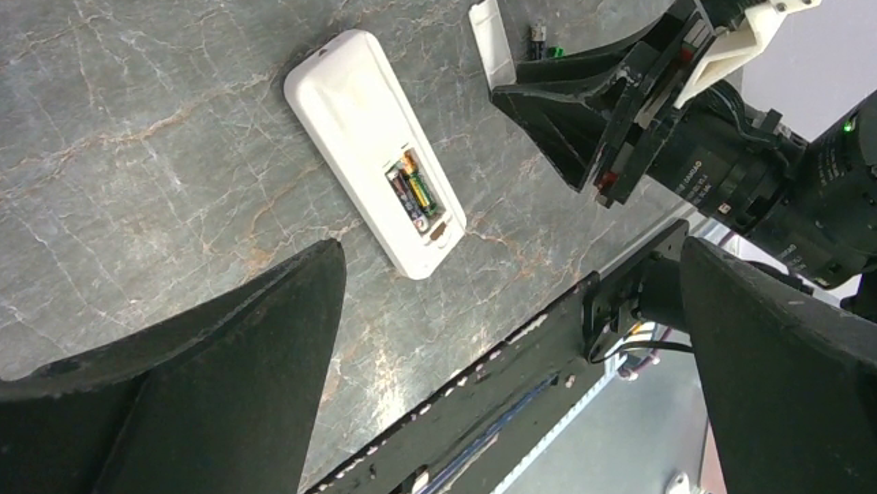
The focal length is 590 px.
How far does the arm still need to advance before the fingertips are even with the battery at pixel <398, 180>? 10.0 centimeters
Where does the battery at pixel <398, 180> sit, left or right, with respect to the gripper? left
